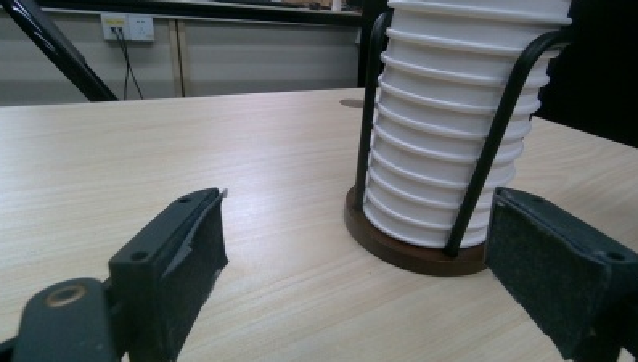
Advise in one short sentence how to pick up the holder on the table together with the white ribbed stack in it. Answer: Grip it firmly around its sides and lift it straight up, keeping it level.
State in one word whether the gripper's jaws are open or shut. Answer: Open
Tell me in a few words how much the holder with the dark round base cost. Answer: Can't tell from the photo.
Can you estimate how far point (421, 32) is from the pale panelled wall near (261, 58) in centimetres? Just the number. Answer: 159.1
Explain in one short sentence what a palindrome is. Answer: A palindrome is a word or phrase that reads the same forwards and backwards.
